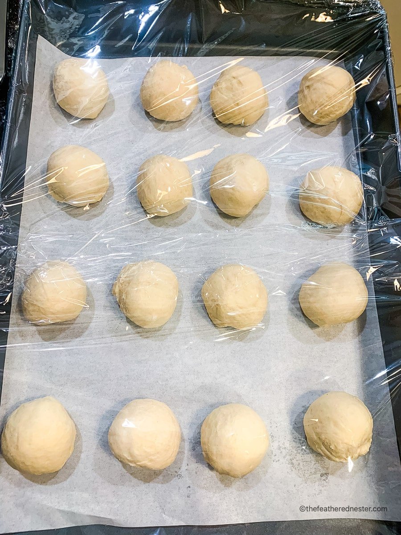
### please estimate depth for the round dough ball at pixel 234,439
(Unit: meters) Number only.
0.44

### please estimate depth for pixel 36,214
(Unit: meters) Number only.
0.51

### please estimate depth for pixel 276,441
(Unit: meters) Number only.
0.46

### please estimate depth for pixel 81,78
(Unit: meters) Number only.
0.53

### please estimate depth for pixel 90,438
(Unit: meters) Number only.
0.45

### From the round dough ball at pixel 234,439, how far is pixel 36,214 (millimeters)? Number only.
252

